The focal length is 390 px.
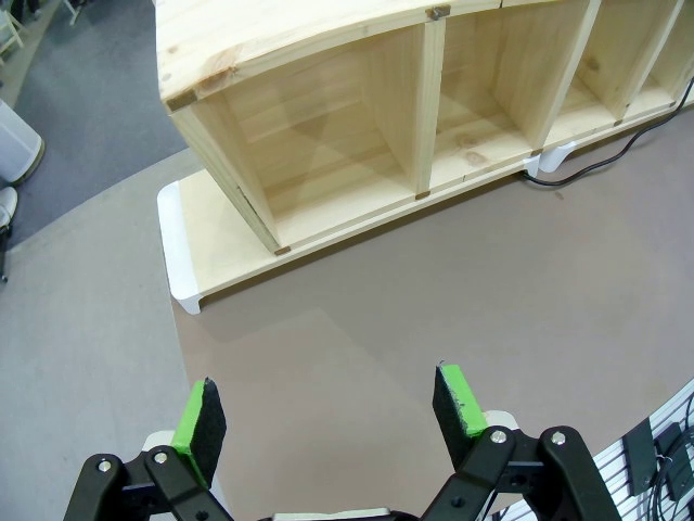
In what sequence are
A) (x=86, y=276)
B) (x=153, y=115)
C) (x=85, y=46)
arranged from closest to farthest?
(x=86, y=276) → (x=153, y=115) → (x=85, y=46)

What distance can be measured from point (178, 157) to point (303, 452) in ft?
4.522

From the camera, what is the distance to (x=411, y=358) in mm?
485

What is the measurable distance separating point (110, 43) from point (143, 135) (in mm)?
1160

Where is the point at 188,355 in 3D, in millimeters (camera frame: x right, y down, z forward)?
(-227, 127, 522)

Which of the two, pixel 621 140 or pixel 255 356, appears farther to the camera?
pixel 621 140

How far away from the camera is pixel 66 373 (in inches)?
46.62

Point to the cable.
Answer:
(611, 160)

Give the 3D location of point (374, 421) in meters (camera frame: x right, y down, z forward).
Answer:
(0.035, 0.193, 0.463)

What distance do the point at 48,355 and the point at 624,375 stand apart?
177.2 centimetres

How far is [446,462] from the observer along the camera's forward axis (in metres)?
0.433

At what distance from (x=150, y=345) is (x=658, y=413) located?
1.403 m

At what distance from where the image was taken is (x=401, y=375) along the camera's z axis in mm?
480

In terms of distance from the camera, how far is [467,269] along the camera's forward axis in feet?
1.690

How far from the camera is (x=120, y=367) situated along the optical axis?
1172 mm

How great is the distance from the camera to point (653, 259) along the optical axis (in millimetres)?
481

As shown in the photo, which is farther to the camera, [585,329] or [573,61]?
[585,329]

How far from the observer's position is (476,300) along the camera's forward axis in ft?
1.641
